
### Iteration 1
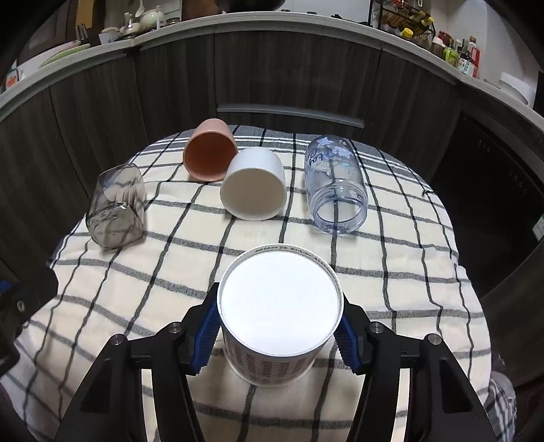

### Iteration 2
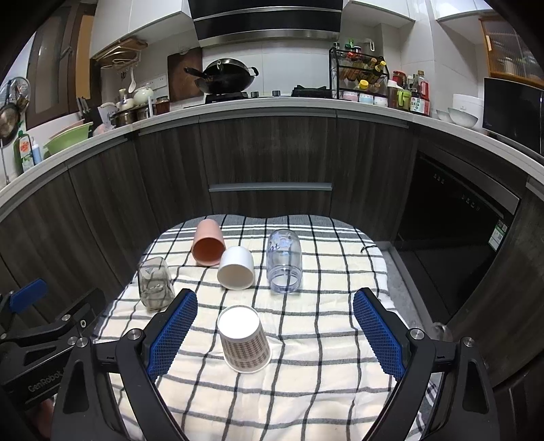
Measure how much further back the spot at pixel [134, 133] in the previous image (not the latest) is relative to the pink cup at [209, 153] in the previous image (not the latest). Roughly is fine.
0.43 m.
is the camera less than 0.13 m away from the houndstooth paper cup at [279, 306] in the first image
Yes.
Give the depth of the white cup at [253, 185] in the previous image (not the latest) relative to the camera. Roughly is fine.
0.20 m.
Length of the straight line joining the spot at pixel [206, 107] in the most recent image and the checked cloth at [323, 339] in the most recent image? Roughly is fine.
0.89 m.
